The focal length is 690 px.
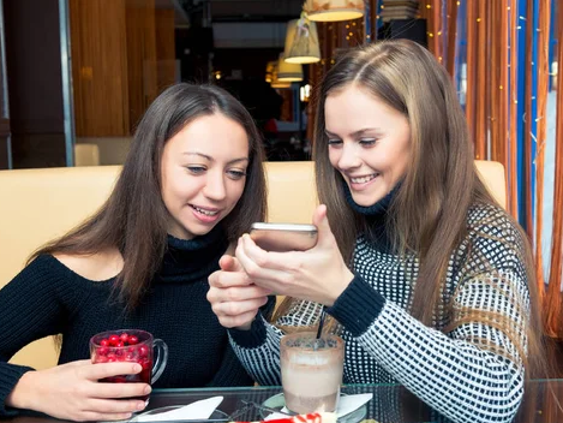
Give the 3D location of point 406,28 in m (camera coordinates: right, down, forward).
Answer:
(0.62, -0.92, 3.47)

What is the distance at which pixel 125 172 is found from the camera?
1592 millimetres

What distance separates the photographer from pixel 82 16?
4.74 metres

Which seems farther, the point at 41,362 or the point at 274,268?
the point at 41,362

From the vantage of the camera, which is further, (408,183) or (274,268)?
(408,183)

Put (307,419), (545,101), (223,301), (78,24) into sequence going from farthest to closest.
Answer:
(78,24) → (545,101) → (223,301) → (307,419)

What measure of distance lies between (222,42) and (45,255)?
7.82 meters

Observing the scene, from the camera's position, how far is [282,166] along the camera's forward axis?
212 centimetres

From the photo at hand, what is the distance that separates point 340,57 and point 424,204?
0.40 metres

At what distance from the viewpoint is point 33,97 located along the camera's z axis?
4593 millimetres

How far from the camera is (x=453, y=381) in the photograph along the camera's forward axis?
109 centimetres

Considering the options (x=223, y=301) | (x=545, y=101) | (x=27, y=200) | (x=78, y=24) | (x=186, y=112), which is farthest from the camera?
(x=78, y=24)

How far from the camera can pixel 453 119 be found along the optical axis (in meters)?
1.46

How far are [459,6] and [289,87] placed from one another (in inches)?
204

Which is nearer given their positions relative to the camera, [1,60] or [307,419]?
[307,419]

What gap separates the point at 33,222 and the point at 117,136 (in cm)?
306

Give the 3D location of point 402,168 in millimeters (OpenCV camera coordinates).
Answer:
(251, -88, 1438)

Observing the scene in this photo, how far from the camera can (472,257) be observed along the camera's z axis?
135 cm

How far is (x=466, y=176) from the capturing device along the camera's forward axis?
1.44 meters

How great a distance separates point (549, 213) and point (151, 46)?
10.5 ft

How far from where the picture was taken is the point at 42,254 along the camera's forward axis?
5.08 ft

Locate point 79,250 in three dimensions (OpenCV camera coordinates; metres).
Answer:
(-0.45, 0.09, 1.55)

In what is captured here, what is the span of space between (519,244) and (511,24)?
9.14 feet
